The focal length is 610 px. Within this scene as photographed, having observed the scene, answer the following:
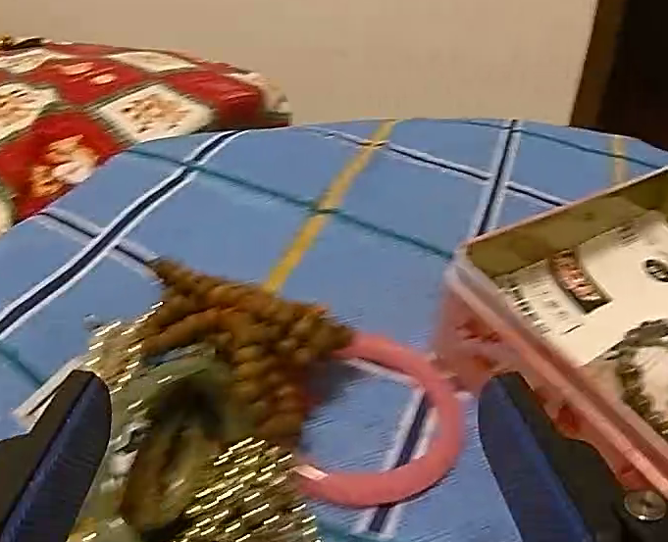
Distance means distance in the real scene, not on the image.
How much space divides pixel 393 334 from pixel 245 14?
4.168 ft

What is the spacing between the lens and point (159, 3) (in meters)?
1.351

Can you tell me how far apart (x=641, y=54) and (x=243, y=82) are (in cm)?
270.0

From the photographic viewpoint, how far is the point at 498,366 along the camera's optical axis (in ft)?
0.682

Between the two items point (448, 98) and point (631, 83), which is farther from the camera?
point (631, 83)

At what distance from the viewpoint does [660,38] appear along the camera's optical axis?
8.147 feet

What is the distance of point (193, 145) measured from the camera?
0.334 metres

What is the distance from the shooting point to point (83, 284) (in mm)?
243

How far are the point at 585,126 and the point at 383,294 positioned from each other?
1.244 metres

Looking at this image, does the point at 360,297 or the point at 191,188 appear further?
the point at 191,188

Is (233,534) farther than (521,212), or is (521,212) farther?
(521,212)

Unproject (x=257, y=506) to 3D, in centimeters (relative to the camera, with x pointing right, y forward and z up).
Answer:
(-2.1, 16.3, -6.8)

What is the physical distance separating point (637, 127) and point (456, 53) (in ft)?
4.721

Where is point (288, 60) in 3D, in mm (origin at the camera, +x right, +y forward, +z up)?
(-104, 1378, 502)

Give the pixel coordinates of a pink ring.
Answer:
[404, 428]

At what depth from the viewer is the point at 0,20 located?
1461mm

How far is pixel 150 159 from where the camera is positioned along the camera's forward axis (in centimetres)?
32.3

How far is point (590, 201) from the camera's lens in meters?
0.268
